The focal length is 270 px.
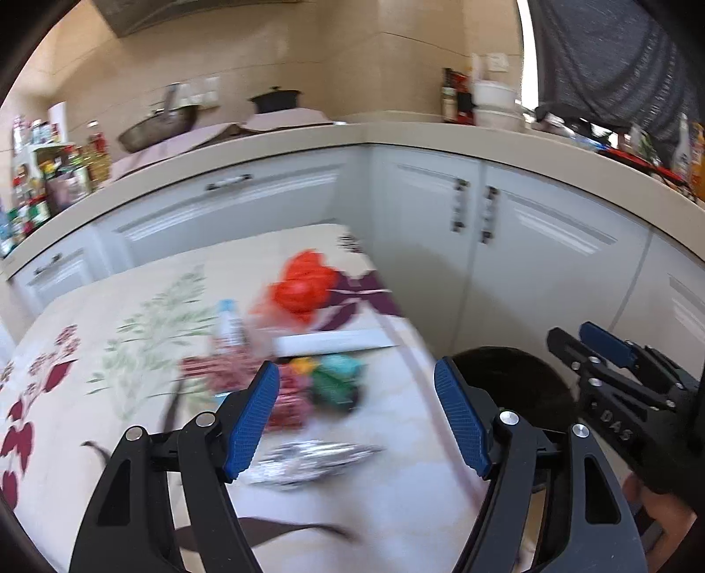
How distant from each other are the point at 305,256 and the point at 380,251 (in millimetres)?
652

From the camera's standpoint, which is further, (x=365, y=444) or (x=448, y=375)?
(x=365, y=444)

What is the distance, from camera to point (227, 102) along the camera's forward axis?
83.7 centimetres

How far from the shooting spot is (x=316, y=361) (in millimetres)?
193

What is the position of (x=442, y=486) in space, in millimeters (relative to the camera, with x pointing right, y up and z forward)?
(51, -112, 124)

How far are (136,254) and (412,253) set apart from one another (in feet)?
2.52

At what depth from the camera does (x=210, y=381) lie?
0.487 ft

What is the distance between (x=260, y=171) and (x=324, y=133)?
0.652 ft

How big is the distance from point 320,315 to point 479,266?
0.43 m

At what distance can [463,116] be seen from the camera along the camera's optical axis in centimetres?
76.5

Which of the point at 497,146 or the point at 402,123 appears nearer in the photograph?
the point at 497,146

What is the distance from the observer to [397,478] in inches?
5.23

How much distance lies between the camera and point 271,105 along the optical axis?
0.73 metres

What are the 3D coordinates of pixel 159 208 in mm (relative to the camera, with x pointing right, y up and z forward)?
(-486, 217, 512)

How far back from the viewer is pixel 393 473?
13.6 cm

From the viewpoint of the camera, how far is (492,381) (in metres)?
0.45

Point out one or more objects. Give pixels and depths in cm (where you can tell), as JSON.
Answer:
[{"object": "blurred green bottle", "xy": [337, 381], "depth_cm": 17.2}, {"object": "orange mesh bag", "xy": [304, 286]}, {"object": "flower-patterned cloth counter", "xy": [110, 352]}, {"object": "crumpled silver foil wrapper", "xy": [308, 458], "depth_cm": 13.7}]

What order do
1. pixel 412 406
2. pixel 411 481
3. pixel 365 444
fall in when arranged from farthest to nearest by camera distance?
pixel 412 406 > pixel 365 444 > pixel 411 481
